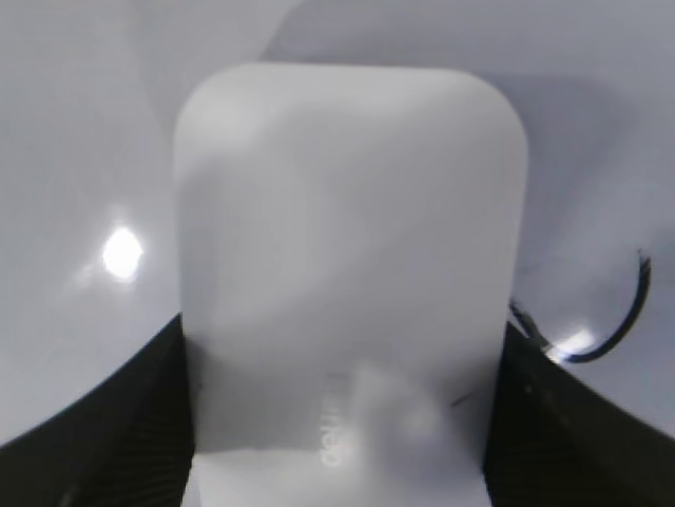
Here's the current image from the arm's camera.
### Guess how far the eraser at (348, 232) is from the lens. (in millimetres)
91

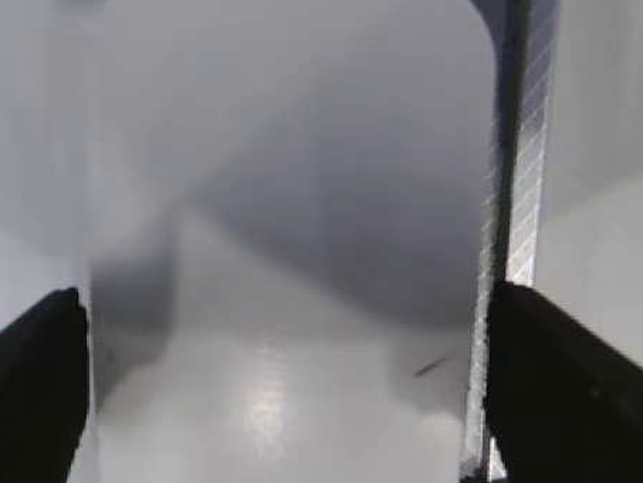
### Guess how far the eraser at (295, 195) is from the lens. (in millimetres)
106

